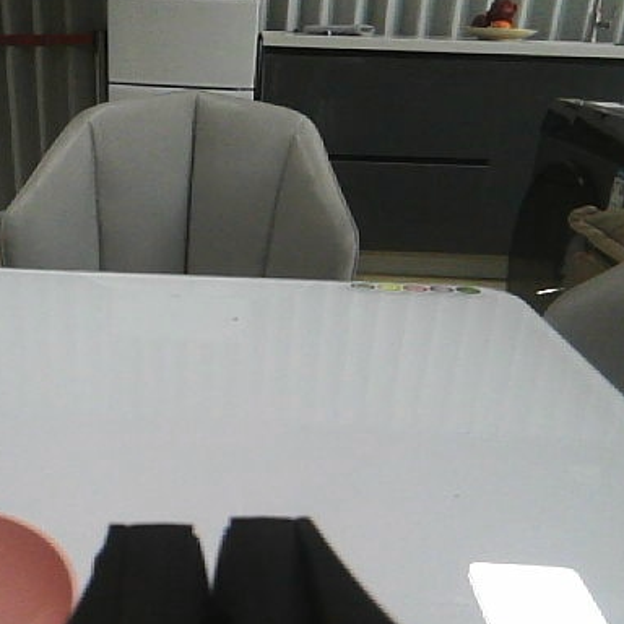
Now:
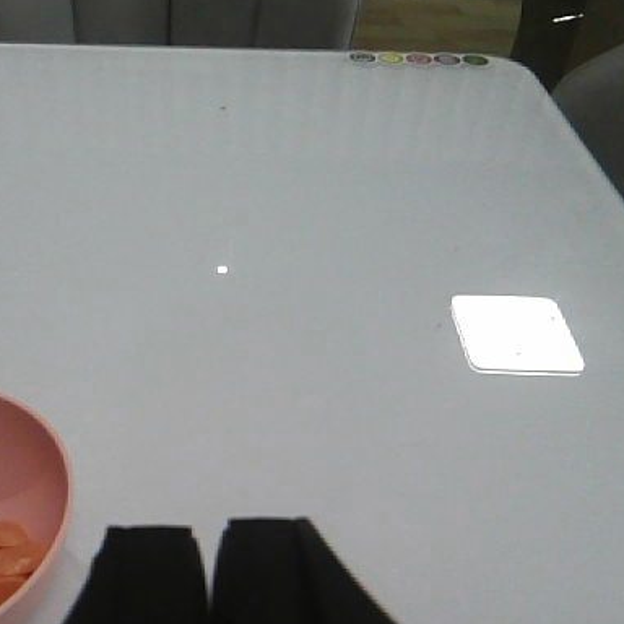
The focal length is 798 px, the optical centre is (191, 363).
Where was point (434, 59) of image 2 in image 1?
[430, 289]
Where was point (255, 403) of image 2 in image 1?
hidden
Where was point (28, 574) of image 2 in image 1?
out of view
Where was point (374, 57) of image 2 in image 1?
[373, 287]
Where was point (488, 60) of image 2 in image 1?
[481, 291]
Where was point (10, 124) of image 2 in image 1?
[37, 326]
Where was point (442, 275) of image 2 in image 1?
[455, 454]
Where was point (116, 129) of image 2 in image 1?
[135, 332]
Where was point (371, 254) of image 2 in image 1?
[382, 434]
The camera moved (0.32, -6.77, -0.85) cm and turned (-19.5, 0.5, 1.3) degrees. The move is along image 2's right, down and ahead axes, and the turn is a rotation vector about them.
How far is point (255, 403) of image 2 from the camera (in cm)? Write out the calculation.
Match in image 1: hidden, so can't triangulate
Depth by eye ≈ 44.9 cm
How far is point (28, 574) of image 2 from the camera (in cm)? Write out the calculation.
Match in image 1: out of view, so can't triangulate
Depth by eye ≈ 34.4 cm
